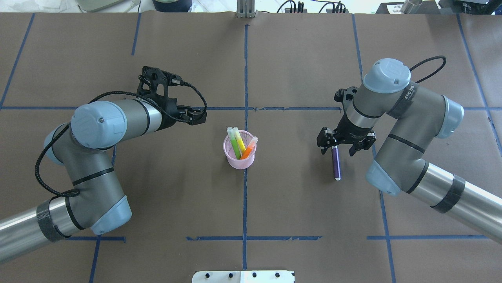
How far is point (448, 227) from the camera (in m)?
0.773
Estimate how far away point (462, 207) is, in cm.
50.1
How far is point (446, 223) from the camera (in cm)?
78.0
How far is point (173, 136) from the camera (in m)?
0.860
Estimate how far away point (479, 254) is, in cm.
75.3
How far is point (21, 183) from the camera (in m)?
0.797
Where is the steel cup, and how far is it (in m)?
(409, 6), 1.074 m
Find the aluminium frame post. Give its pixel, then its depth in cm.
(245, 8), 99.4 cm
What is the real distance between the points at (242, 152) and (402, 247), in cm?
51.3
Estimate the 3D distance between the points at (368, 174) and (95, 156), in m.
0.540
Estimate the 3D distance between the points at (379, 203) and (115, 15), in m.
1.122
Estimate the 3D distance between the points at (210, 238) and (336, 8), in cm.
99.8
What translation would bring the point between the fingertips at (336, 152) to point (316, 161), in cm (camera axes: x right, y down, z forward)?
-5.4, 2.8, 2.3
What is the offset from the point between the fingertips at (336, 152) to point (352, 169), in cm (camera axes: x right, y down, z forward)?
5.3, 5.3, 1.5
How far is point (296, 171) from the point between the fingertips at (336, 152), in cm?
13.0
